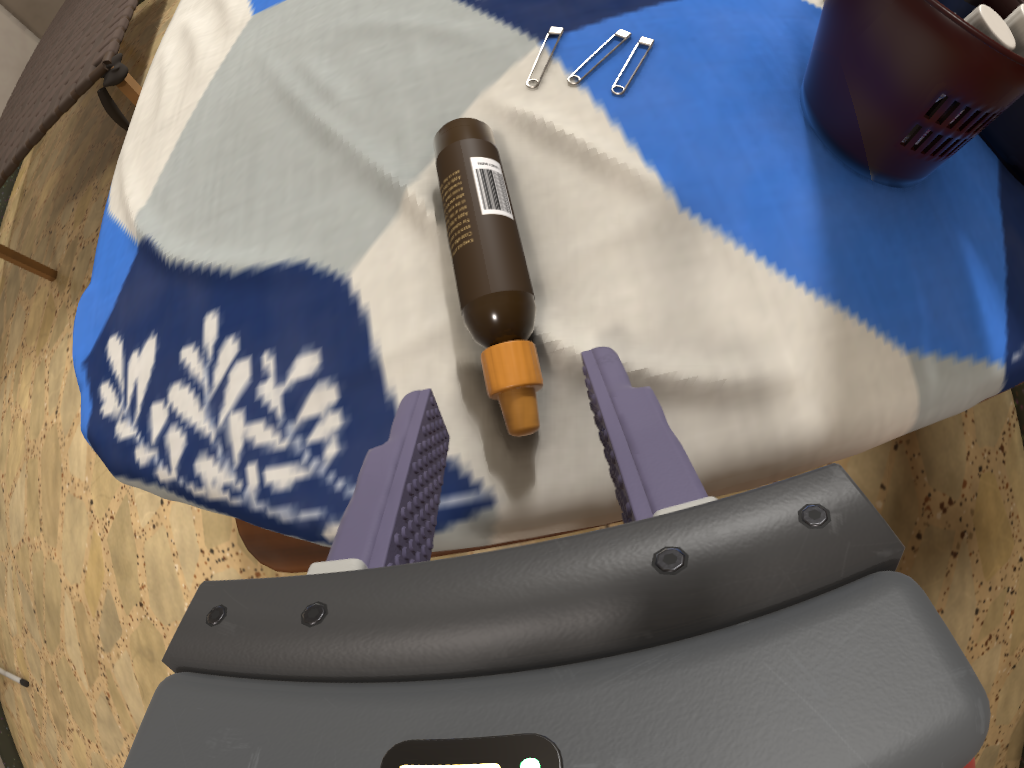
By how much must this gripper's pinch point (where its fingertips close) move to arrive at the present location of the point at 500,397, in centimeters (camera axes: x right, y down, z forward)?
(-0.4, 0.1, 1.3)

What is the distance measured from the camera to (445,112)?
0.22 meters

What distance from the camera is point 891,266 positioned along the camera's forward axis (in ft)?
0.56

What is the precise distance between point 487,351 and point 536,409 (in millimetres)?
26

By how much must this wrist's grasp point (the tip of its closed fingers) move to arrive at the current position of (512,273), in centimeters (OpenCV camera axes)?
(0.0, -4.3, 1.4)

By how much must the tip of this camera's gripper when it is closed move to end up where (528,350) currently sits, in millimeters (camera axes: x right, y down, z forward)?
(6, -15, 13)

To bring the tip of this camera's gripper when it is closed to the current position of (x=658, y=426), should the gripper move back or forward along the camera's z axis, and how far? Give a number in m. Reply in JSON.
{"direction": "back", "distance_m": 0.051}

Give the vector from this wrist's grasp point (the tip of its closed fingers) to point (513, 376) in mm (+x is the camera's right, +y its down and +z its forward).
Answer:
(0, -6, 8)

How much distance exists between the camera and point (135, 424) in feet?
0.70

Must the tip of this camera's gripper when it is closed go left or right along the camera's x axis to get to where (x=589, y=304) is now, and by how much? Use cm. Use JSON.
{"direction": "right", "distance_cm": 3.0}

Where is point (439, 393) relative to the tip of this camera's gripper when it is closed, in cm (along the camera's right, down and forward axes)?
(-2.9, 0.0, 3.6)

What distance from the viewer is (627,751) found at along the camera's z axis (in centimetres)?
3.6

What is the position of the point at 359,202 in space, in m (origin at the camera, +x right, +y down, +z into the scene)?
(-0.074, -0.088, 0.214)

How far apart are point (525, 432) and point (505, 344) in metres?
0.03

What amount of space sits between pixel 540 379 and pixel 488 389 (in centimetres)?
1.8

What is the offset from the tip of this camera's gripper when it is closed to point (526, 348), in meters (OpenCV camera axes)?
(0.005, -0.016, 0.013)

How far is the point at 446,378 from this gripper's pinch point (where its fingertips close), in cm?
4.6

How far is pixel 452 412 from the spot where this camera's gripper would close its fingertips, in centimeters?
4.2

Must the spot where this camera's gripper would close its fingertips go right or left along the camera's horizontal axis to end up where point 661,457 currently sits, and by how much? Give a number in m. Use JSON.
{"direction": "right", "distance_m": 0.030}

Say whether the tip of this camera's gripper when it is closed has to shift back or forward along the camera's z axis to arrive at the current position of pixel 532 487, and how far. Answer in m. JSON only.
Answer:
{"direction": "forward", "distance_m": 0.023}
